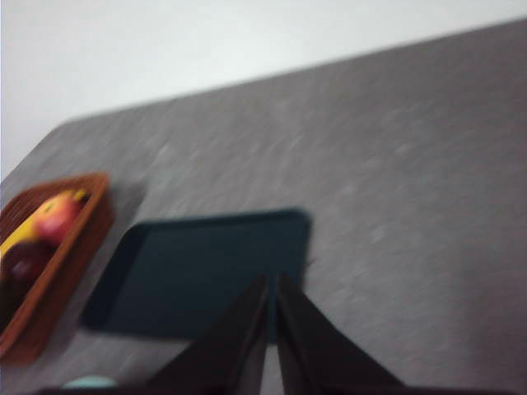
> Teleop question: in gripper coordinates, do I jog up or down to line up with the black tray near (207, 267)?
Down.
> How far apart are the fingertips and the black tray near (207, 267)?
320 millimetres.
